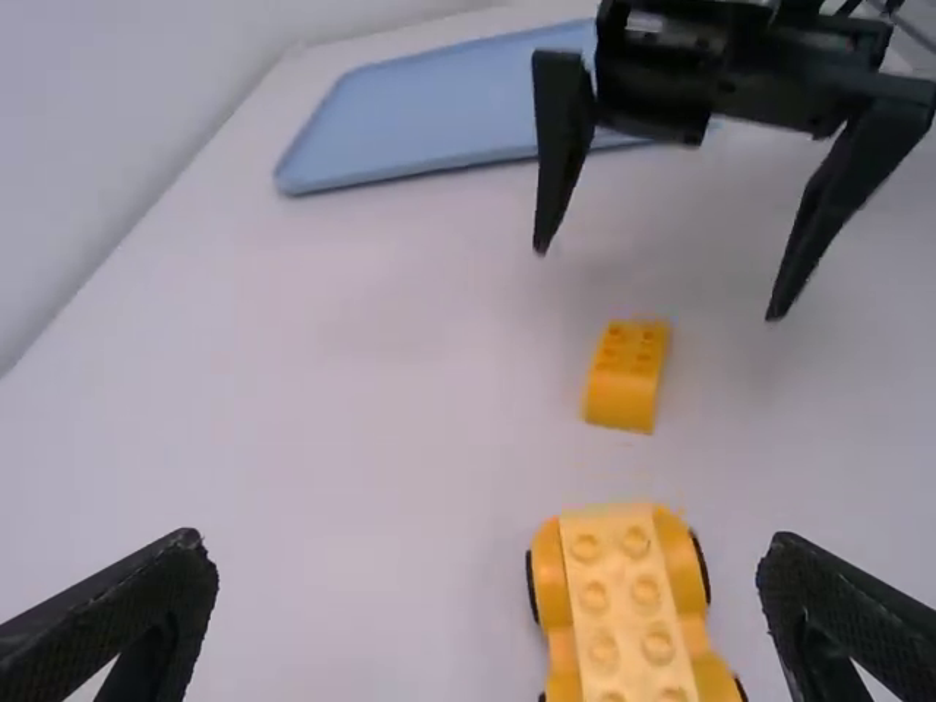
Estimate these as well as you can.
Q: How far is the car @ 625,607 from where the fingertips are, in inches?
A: 4.0 in
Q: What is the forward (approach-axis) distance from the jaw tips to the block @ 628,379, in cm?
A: 15.9 cm
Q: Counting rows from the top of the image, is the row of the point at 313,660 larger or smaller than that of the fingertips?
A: larger
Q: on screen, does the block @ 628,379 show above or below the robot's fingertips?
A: above
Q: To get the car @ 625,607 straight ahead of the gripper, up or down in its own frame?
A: down
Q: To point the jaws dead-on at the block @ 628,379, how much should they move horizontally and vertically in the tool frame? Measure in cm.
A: 6.7 cm to the right, 5.1 cm down
